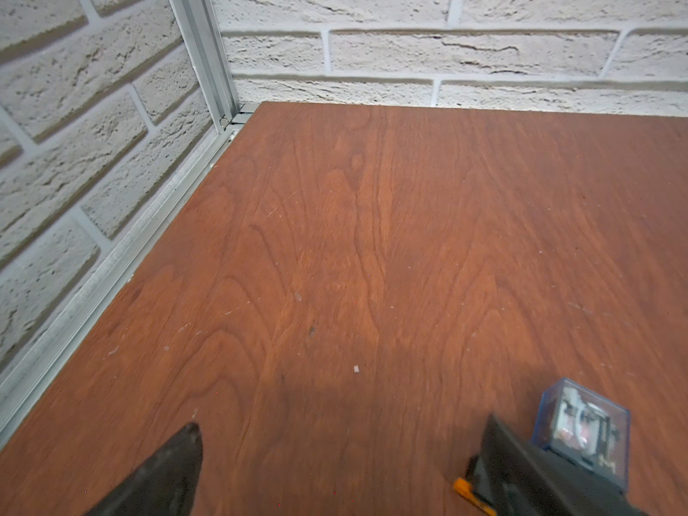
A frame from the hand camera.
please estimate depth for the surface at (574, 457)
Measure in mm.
118 millimetres
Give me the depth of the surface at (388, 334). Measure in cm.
17.9 centimetres
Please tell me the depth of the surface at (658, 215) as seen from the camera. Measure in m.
0.234 metres
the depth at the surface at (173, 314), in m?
0.196 metres
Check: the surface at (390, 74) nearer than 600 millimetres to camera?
yes
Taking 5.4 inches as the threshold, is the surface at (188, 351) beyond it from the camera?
yes
